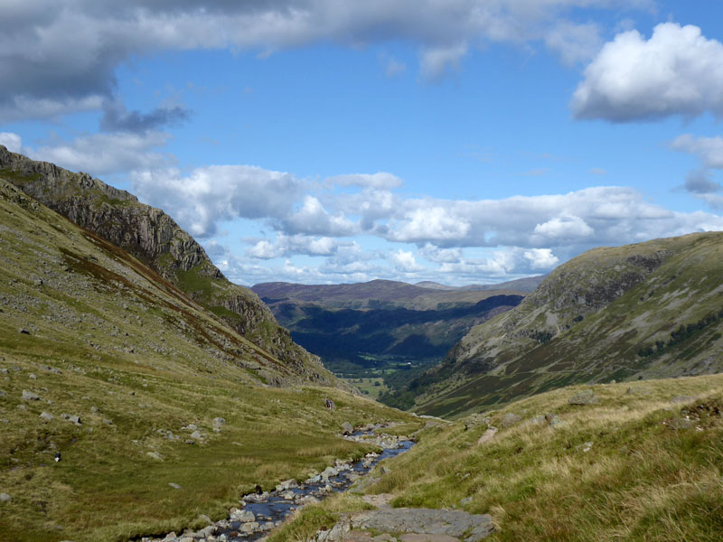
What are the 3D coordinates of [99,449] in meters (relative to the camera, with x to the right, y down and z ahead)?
(-18.03, 12.30, 30.30)

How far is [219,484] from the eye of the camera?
31.1 metres

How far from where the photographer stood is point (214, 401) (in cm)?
5581

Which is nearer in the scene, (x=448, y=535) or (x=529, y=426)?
(x=448, y=535)

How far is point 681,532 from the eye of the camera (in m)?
8.73

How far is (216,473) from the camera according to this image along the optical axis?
33156 mm

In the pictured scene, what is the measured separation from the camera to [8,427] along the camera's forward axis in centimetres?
2761

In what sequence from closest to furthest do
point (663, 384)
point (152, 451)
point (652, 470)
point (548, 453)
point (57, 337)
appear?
point (652, 470)
point (548, 453)
point (152, 451)
point (663, 384)
point (57, 337)

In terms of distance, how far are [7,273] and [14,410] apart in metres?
61.9

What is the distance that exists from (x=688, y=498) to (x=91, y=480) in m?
29.7

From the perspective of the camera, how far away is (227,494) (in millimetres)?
29719

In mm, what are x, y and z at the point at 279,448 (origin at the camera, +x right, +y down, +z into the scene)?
(-8580, 18629, 46125)

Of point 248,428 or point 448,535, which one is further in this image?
point 248,428

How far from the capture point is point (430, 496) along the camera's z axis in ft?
68.8

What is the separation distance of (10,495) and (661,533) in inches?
1080

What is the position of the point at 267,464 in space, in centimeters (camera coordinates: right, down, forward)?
(-814, 1686, 3825)

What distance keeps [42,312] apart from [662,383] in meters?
85.8

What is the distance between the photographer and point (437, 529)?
15.1 metres

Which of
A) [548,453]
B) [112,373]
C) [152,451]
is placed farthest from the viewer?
[112,373]

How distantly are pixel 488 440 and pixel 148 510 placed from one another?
2101cm

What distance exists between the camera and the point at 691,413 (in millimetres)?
16750

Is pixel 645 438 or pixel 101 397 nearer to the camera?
pixel 645 438

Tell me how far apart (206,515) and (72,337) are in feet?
173
